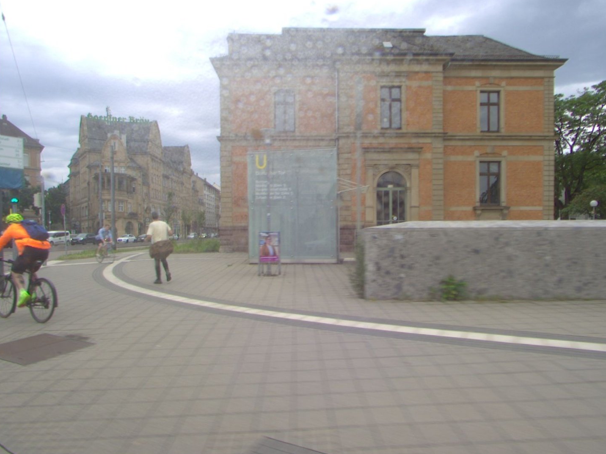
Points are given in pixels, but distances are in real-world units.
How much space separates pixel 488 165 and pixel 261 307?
22.0 m

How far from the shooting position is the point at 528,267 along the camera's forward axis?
24.7ft

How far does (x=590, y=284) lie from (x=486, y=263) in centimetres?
180

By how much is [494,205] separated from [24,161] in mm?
23645

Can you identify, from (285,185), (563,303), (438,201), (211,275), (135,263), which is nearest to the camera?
(563,303)

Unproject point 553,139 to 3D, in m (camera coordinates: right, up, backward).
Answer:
(14.92, 5.03, -24.89)

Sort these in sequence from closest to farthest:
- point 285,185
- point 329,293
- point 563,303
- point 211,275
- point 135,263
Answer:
1. point 563,303
2. point 329,293
3. point 211,275
4. point 285,185
5. point 135,263

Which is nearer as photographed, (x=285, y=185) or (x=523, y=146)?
(x=285, y=185)

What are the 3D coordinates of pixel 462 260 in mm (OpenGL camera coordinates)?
(2948, -599, -7678)

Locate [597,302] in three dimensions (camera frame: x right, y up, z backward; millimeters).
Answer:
(5088, -1267, -7156)

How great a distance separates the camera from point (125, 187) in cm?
7951

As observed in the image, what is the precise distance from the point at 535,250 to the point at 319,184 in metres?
9.07

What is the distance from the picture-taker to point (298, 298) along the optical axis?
8179 mm

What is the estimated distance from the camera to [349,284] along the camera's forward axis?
10057 millimetres

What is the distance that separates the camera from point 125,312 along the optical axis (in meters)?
7.31

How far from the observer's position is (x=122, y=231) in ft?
258

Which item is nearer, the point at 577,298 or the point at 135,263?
the point at 577,298

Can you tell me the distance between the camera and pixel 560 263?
294 inches

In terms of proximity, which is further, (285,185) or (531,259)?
(285,185)

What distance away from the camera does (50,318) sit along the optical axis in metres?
6.84

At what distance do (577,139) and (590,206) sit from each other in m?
26.6

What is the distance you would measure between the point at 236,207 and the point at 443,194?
12.2m

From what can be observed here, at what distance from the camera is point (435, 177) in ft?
79.0
